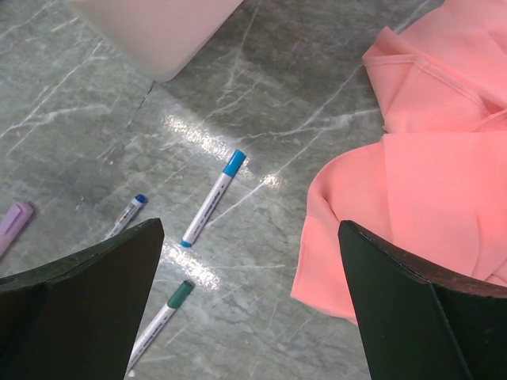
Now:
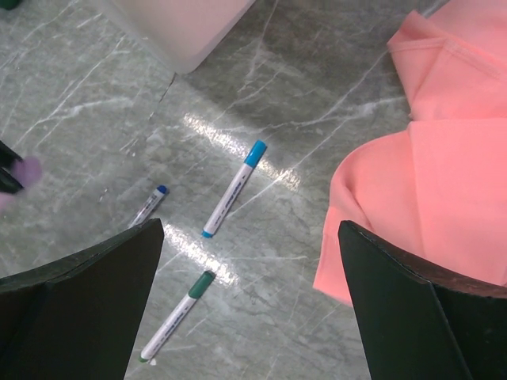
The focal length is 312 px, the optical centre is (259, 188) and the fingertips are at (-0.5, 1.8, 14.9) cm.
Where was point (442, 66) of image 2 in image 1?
[413, 81]
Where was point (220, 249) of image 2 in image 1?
[199, 259]
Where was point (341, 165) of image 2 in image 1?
[318, 175]
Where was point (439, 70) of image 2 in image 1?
[410, 85]
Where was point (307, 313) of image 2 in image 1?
[285, 321]
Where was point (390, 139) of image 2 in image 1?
[365, 150]
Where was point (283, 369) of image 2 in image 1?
[262, 377]
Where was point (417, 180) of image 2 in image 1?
[390, 191]
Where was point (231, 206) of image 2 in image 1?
[210, 215]
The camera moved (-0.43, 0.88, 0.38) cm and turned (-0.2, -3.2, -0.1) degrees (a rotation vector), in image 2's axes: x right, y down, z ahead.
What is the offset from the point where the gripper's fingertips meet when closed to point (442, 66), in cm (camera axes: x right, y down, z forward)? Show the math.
Match in image 1: (413, 81)
Lens distortion: small
With the camera's turn undone = (413, 81) rotated by (0.2, 3.2, 0.1) degrees = (436, 77)
Shift in y = 77 - 66 = 11 px
Pixels from centre = 77 - 188 = -111 px
Depth = (focal length * move down - pixels from centre * move ahead) / shift = (312 * 0.88 - (-111) * 0.38) / 11 = (274.56 - (-42.18)) / 11 = 316.74 / 11 = 28.8 cm
Right of the camera: about 17.1 cm
Down from the camera: about -11.4 cm
From the fingertips = (right, down, depth) - fingertips = (17.1, -11.4, 28.8) - (-0.5, 1.8, 14.9) = (17.6, -13.2, 13.9) cm
If I closed now, would that point be between the fingertips? no
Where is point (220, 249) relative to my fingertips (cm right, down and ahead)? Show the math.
Match in image 1: (199, 259)
Lens distortion: small
With the camera's turn undone = (199, 259) rotated by (0.2, 3.2, 0.1) degrees = (217, 257)
Shift in y = 257 - 249 = 8 px, too small to triangulate
Estimated depth: about 34.5 cm
Right of the camera = (x - centre x) * depth / focal length = (220 - 259) * 34.5 / 312 = -4.3 cm
Down from the camera = (y - centre y) * depth / focal length = (249 - 188) * 34.5 / 312 = 6.7 cm
From the fingertips = (right, down, depth) - fingertips = (-4.3, 6.7, 34.5) - (-0.5, 1.8, 14.9) = (-3.8, 4.9, 19.6) cm
If I closed now, would that point be between the fingertips? no
